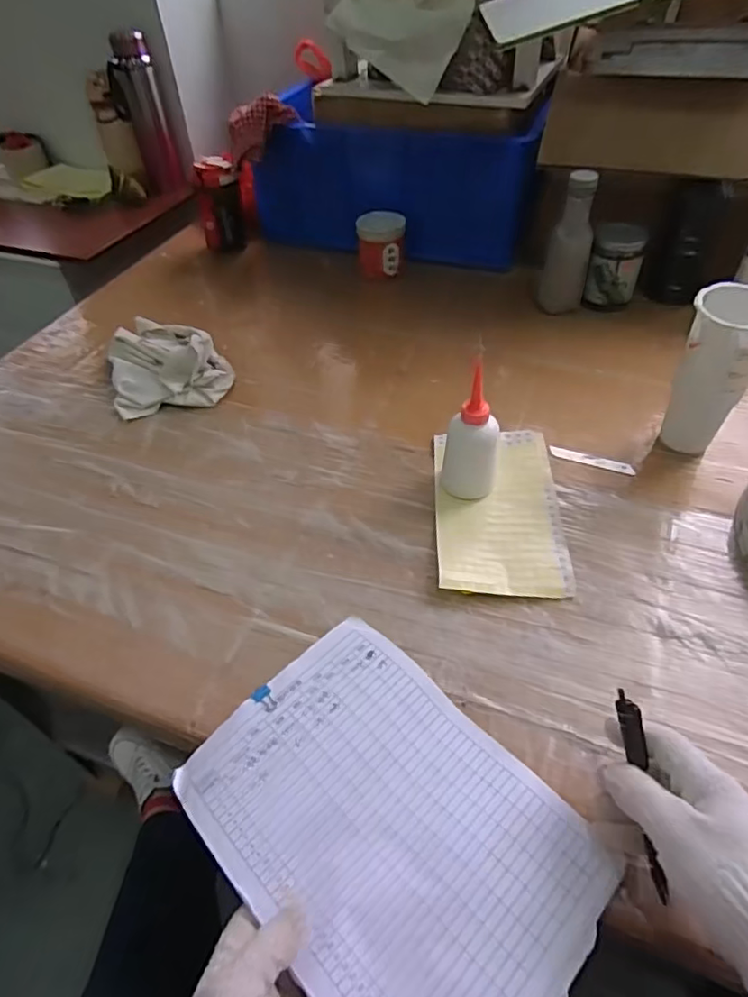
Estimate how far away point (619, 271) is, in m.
0.868
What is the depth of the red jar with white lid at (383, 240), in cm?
101.0
